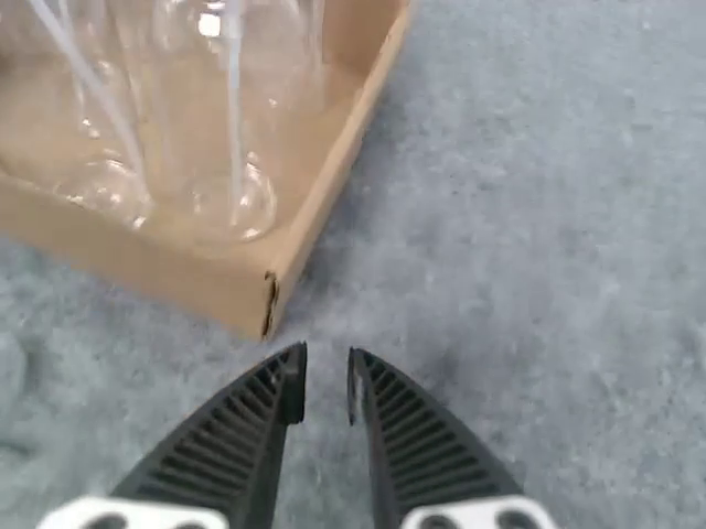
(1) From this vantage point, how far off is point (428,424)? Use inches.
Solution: About 4 inches
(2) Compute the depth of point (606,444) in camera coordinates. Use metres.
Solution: About 0.19 metres
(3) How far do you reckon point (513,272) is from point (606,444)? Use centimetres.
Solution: About 7 centimetres
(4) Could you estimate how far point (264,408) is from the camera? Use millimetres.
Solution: About 102 millimetres
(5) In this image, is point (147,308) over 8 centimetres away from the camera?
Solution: Yes
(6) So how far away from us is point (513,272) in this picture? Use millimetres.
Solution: About 212 millimetres
